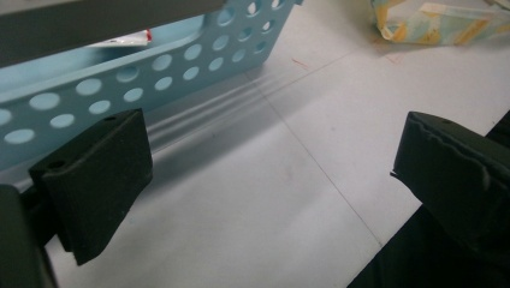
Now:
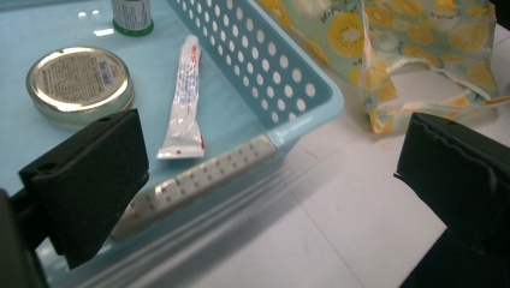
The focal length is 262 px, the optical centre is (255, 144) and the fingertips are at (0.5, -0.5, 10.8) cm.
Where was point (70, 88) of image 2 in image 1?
out of view
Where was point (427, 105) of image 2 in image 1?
[451, 10]
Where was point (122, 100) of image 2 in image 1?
out of view
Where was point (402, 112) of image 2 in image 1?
[418, 15]
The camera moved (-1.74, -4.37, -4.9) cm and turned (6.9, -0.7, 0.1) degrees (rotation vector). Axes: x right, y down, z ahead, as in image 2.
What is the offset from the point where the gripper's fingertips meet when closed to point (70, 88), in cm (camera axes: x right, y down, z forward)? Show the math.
Match in image 1: out of view, so can't triangulate
Depth ~ 19.0 cm
Right of the camera ~ -13.6 cm
Down from the camera ~ -4.1 cm
From the fingertips = (right, down, depth) - fingertips = (-13.6, -4.1, 19.0) - (0.5, -0.5, 10.8) = (-14.1, -3.6, 8.2) cm
Between the fingers? no
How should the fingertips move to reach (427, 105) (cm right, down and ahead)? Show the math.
Match in image 1: (451, 10)
Lens distortion: small
With the camera's turn undone = (451, 10) rotated by (-6.9, 0.7, -0.1) degrees = (445, 46)
Disparity in y = 46 - 105 = -59 px
Pixels from centre = 46 - 144 = -98 px
Depth = (focal length * move down - pixels from centre * move ahead) / disparity = (262 * (-4.37) - (-98) * (-4.9)) / (-59) = (-1144.94 - 480.2) / (-59) = -1625.14 / (-59) = 27.5 cm
Right of the camera ~ 18.3 cm
Down from the camera ~ -4.2 cm
From the fingertips = (right, down, depth) - fingertips = (18.3, -4.2, 27.5) - (0.5, -0.5, 10.8) = (17.8, -3.7, 16.7) cm
Between the fingers? no
